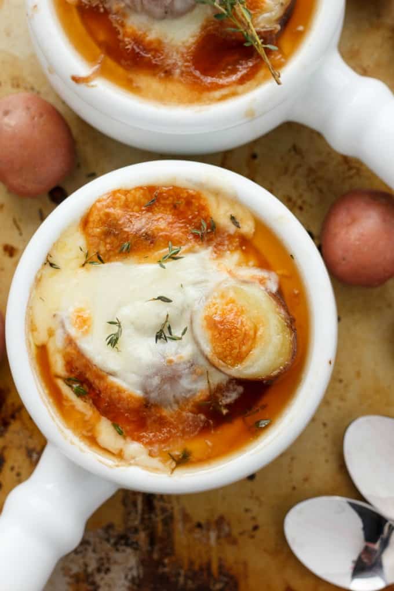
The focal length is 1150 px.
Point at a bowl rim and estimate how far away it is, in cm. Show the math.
Location: (315, 349)
Opposite edges: (13, 281), (329, 371)
Size in the image = √((329 - 13)² + (371 - 281)²) = 329 px
True size ≈ 11.9 cm
Distance = focal length × true size / size in the image = 1150 × 11.9 / 329 = 41.6 cm
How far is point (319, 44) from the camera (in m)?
0.415
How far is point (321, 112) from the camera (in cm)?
43.9
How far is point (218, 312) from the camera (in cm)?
39.5
